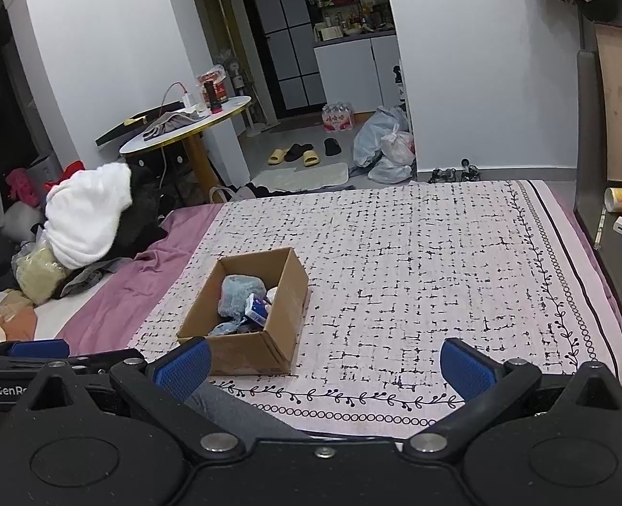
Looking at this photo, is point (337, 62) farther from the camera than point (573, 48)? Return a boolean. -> True
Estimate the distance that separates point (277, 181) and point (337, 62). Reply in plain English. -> Approximately 1.244 m.
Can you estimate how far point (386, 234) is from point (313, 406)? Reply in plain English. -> About 0.417 m, straight-line.
